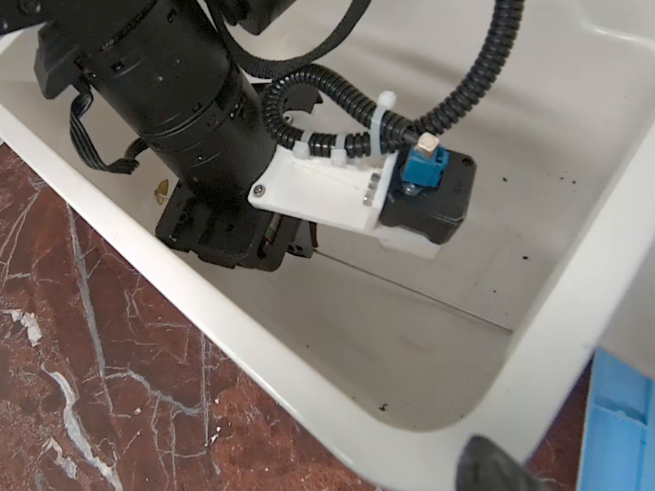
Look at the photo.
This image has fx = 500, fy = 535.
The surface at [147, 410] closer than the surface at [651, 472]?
no
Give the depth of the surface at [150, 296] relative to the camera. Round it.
around 37 cm
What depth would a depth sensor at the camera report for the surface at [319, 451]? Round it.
around 31 cm
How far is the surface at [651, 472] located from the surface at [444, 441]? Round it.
around 19 cm
